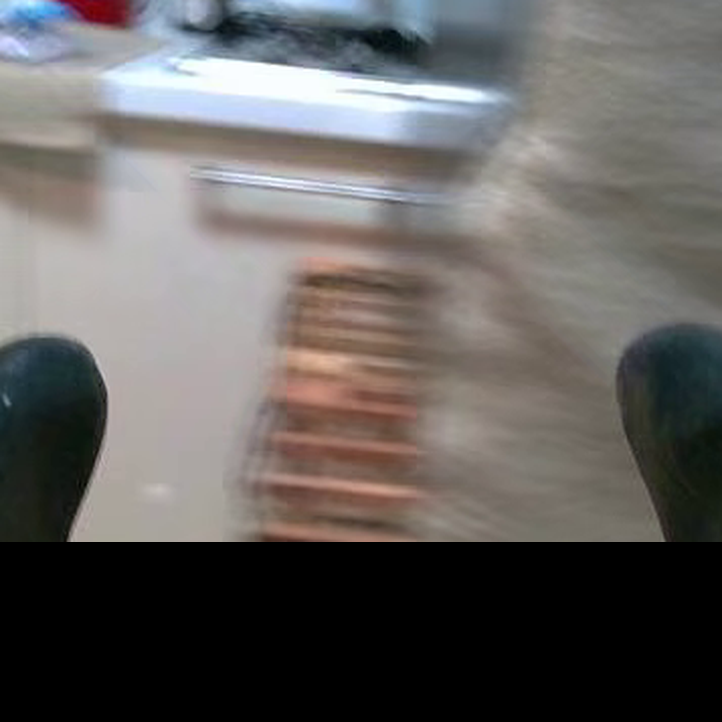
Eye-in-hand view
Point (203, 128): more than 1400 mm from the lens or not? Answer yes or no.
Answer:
No
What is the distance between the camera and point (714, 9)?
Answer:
262 mm
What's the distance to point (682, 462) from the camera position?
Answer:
89 mm
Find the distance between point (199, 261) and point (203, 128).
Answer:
134 mm
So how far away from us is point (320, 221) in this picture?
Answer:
807 mm
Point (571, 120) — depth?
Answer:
283 mm
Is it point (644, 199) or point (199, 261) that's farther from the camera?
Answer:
Point (199, 261)
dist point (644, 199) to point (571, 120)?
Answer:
36 mm
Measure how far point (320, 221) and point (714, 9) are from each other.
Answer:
566 mm
